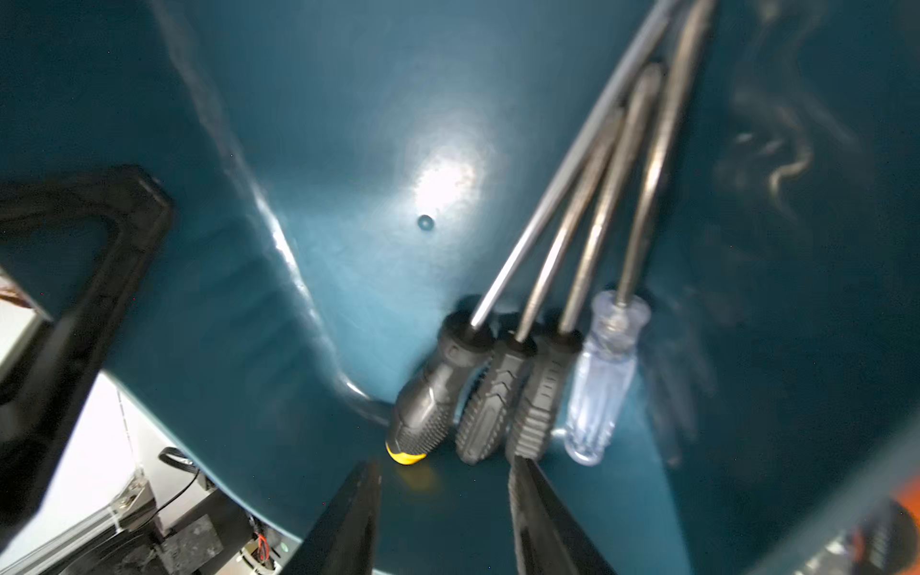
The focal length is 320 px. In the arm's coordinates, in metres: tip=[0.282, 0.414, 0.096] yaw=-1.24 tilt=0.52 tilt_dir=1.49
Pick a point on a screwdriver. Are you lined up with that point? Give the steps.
Screwdriver: at (605, 368)
Spot straight below the gripper: (496, 401)
Offset right in the picture ≈ 0.038 m
Offset up in the picture ≈ 0.019 m
Picture right, in the arm's axes = (cos(yaw), sin(yaw)) = (cos(-1.24), sin(-1.24)) = (0.325, -0.946)
Picture up, in the arm's axes = (-sin(yaw), cos(yaw)) = (0.946, 0.325)
Move = offset right × picture right + offset up × picture up = 0.038 × (0.325, -0.946) + 0.019 × (0.946, 0.325) = (0.030, -0.030) m
New position = tip + move = (0.282, 0.414) + (0.030, -0.030) = (0.312, 0.384) m
Length of the move = √(0.030² + (-0.030)²) = 0.042 m
Lined up (within 0.02 m)? 0.042 ≥ 0.02, so no
